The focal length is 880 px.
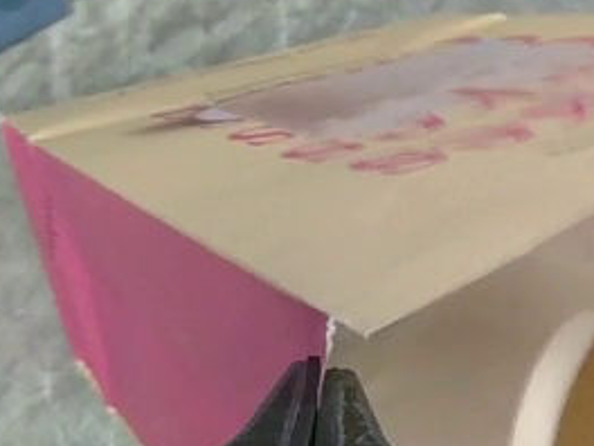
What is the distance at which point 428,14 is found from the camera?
18.16 inches

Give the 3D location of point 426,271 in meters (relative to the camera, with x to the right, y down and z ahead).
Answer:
(0.021, 0.008, 0.140)

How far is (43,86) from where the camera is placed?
383mm

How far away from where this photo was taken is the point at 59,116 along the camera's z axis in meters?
0.345

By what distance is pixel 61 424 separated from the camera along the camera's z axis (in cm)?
38.2

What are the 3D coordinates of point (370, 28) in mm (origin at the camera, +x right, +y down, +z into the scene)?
(37, -97, 448)

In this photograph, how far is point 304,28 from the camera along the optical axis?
434 mm

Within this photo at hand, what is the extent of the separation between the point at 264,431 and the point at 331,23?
1.163 ft

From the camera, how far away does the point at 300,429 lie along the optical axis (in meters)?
0.109

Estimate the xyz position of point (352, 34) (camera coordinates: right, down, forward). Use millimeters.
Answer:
(28, -92, 441)

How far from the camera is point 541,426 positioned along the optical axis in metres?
0.200

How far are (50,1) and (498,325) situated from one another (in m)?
0.248

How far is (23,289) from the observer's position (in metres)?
0.377

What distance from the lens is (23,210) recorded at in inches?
14.90
